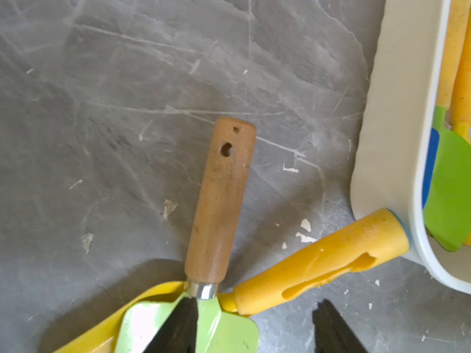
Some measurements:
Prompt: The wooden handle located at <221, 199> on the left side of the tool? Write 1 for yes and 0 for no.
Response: 1

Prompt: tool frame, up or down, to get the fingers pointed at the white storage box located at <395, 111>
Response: Up.

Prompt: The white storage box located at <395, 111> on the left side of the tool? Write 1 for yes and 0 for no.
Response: 0

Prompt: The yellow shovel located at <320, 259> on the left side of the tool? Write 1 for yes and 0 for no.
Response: 0

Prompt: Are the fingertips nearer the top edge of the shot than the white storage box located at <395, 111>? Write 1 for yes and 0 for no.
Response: 0.

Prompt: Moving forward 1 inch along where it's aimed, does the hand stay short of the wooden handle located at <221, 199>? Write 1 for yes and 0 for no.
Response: 1

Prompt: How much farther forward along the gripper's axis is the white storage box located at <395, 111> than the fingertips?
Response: About 10.3 centimeters.

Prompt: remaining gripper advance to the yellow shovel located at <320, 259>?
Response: About 4.2 centimeters.

